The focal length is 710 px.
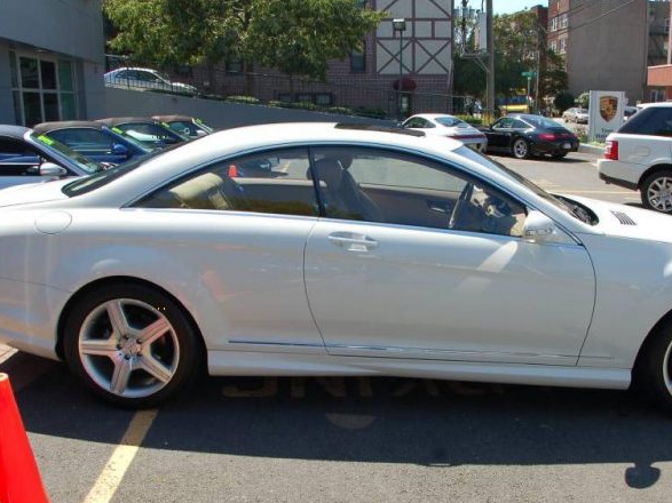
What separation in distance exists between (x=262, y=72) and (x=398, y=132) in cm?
3498

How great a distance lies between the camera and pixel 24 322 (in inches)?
159

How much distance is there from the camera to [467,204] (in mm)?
3971

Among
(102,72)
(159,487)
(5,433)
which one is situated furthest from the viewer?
(102,72)

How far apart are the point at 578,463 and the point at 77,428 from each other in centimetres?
263

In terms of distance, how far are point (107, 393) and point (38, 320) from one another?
1.81 ft

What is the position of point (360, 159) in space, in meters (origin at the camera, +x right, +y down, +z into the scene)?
(0.14, -0.53, 4.09)

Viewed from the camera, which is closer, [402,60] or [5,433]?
[5,433]

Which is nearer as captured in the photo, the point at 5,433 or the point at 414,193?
the point at 5,433

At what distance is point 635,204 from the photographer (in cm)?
1228

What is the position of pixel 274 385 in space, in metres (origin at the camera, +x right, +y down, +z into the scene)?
(-0.39, 0.85, 4.47)

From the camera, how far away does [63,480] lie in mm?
3363

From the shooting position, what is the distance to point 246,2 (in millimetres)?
27086

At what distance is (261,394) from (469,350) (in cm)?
133

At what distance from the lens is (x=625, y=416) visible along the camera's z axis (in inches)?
155

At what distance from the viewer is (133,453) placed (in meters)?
3.61

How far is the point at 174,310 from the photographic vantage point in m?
3.91

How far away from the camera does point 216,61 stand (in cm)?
2727

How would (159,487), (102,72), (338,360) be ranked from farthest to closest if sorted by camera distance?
1. (102,72)
2. (338,360)
3. (159,487)

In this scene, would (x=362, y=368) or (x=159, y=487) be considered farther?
(x=362, y=368)

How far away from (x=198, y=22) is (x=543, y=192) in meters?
24.4

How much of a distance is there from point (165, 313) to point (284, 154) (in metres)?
1.10

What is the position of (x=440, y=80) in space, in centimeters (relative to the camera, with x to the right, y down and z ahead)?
(599, -983, 4018)
